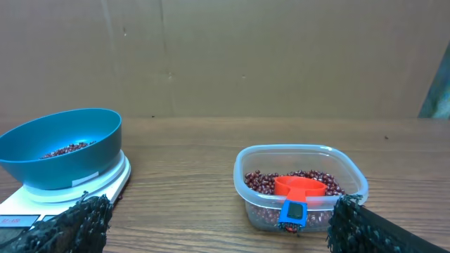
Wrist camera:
the scoop at pixel (x=292, y=189) side relative to gripper (left/right)	Right.
sideways move to the white scale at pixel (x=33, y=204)	Left: 26.5 centimetres.
fingertip advance needed to reach the scoop at pixel (x=292, y=189)	13.5 centimetres.
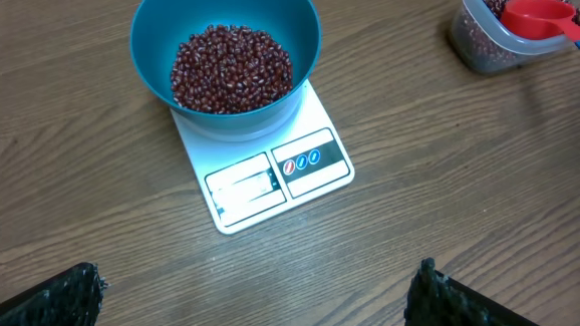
the blue bowl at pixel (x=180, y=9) side relative to gripper (left/right)	Left.
sideways move to the white scale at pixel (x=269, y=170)	Right: 1.0 centimetres.
fingertip advance needed to reach the white scale	22.4 centimetres.
